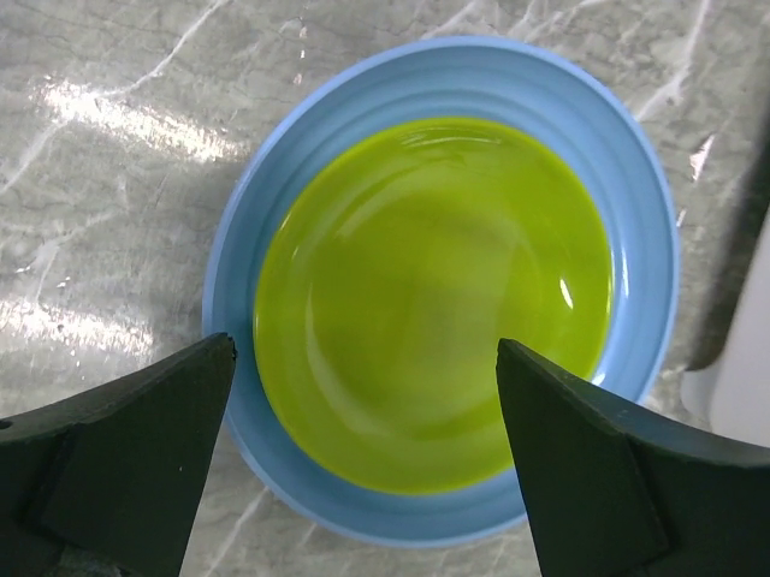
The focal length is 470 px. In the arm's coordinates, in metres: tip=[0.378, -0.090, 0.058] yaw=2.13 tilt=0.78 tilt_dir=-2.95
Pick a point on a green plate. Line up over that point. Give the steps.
Green plate: pixel (433, 301)
Spot straight below the gripper: (339, 323)
Offset right in the picture ≈ 0.040 m
Offset up in the picture ≈ 0.007 m
Picture right, in the arm's axes = (cos(yaw), sin(yaw)) = (cos(2.13), sin(2.13)) = (-0.531, 0.848)
Picture up, in the arm's axes = (-sin(yaw), cos(yaw)) = (-0.848, -0.531)
Move = offset right × picture right + offset up × picture up = 0.040 × (-0.531, 0.848) + 0.007 × (-0.848, -0.531) = (-0.027, 0.030) m
Goal = tip + move = (0.378, -0.090) + (-0.027, 0.030) = (0.351, -0.060) m
Length of the move = √((-0.027)² + 0.030²) = 0.040 m
Already lined up (within 0.02 m)? 0.040 ≥ 0.02, so no
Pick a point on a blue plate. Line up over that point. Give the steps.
Blue plate: pixel (633, 206)
Spot straight below the gripper: (339, 323)
Offset right in the picture ≈ 0.132 m
Offset up in the picture ≈ 0.046 m
Picture right, in the arm's axes = (cos(yaw), sin(yaw)) = (cos(2.13), sin(2.13)) = (-0.531, 0.848)
Picture up, in the arm's axes = (-sin(yaw), cos(yaw)) = (-0.848, -0.531)
Move = offset right × picture right + offset up × picture up = 0.132 × (-0.531, 0.848) + 0.046 × (-0.848, -0.531) = (-0.109, 0.088) m
Goal = tip + move = (0.378, -0.090) + (-0.109, 0.088) = (0.269, -0.002) m
Length of the move = √((-0.109)² + 0.088²) = 0.140 m
Already lined up (within 0.02 m)? 0.140 ≥ 0.02, so no
